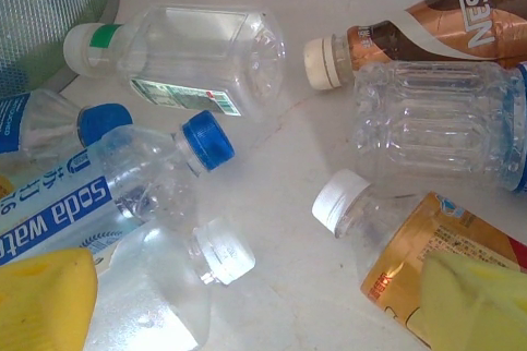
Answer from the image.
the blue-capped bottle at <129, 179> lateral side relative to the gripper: left
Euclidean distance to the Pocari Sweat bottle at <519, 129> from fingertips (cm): 14.4
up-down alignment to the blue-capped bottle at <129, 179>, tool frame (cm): down 5.7
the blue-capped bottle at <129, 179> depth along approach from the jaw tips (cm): 11.7
